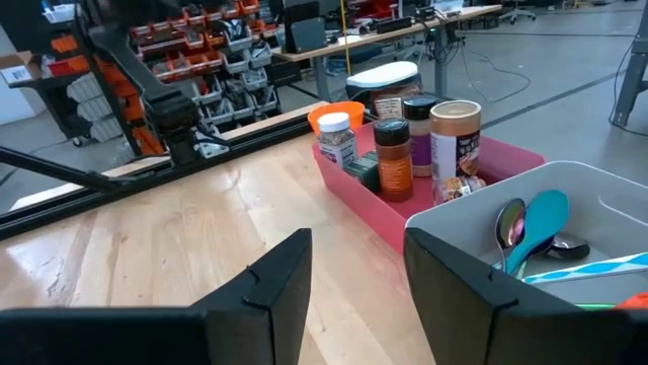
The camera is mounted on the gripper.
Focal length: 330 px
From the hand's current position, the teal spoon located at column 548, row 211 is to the right.
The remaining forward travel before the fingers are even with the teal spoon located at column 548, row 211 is 18.7 cm.
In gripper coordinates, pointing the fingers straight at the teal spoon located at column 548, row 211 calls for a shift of 20.3 cm to the right and 7.8 cm down.
